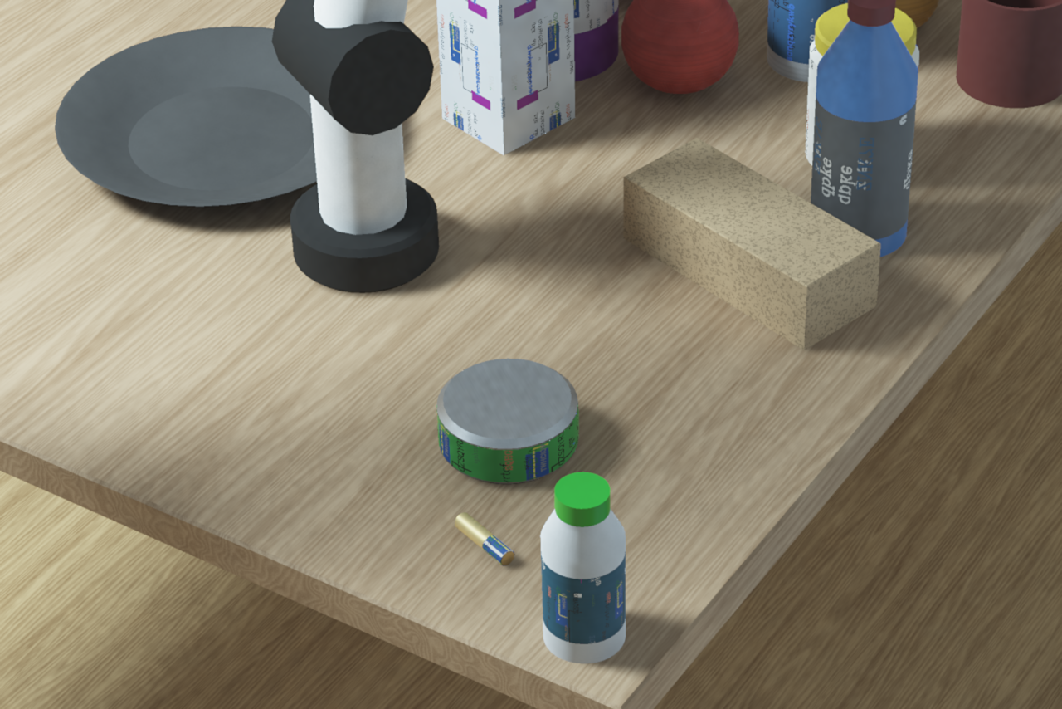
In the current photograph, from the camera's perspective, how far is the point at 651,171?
1.852 meters

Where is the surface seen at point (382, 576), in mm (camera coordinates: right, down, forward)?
(-85, 127, 1626)

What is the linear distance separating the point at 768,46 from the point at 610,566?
626mm

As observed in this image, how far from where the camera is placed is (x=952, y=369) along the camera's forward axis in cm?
272.5

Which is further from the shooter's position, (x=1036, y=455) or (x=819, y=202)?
(x=1036, y=455)

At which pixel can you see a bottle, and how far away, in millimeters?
(583, 572), 1524 millimeters

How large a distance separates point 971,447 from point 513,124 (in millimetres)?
838

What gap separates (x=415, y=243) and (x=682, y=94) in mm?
286

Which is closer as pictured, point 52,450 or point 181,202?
point 52,450

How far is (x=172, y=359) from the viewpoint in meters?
1.789

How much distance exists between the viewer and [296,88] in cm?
202.2

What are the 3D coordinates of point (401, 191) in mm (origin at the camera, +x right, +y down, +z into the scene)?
(-84, -105, 1832)

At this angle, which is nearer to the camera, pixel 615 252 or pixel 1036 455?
pixel 615 252

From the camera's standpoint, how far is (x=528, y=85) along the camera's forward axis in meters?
1.945

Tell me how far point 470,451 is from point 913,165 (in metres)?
0.442

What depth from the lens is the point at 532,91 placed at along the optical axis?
76.79 inches

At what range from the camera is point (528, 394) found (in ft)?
5.570

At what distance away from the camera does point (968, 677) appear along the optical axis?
7.865 feet
